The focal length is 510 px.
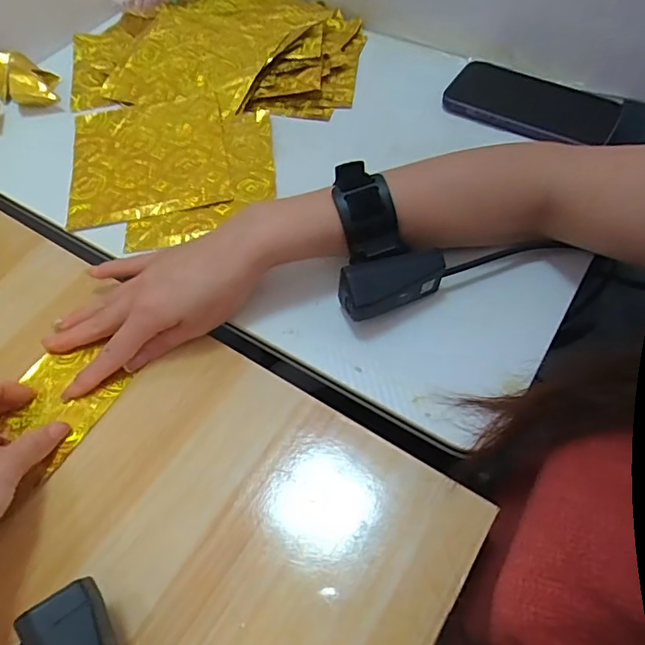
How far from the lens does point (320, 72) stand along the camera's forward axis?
0.500m

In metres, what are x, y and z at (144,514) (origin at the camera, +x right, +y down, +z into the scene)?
(-0.105, 0.113, 0.303)

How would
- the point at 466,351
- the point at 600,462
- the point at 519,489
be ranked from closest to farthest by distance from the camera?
the point at 600,462, the point at 519,489, the point at 466,351

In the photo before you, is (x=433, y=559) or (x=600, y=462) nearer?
(x=600, y=462)

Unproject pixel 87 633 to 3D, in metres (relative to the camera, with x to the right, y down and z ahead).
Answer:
(-0.107, 0.141, 0.234)

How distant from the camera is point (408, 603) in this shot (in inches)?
10.64

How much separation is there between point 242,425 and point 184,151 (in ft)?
0.882

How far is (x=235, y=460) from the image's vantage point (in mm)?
317

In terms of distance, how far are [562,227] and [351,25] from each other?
35.4 centimetres

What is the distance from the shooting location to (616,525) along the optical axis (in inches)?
8.49

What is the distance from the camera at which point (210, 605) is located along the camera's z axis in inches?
10.85

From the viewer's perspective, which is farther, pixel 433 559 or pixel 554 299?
pixel 554 299

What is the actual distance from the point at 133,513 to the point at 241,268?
0.161m

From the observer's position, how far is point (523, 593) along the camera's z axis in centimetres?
22.9

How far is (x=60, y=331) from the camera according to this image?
14.69 inches

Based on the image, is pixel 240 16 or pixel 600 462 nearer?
pixel 600 462

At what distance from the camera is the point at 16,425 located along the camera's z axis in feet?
1.122

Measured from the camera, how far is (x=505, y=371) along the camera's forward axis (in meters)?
0.328

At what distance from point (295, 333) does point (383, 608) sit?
6.80 inches

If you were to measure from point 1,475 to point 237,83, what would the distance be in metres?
0.391

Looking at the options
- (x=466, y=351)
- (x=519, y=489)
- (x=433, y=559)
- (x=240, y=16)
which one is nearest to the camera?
(x=433, y=559)

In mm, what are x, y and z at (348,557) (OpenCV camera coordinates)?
(14, 129, 284)

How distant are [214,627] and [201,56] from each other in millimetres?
494
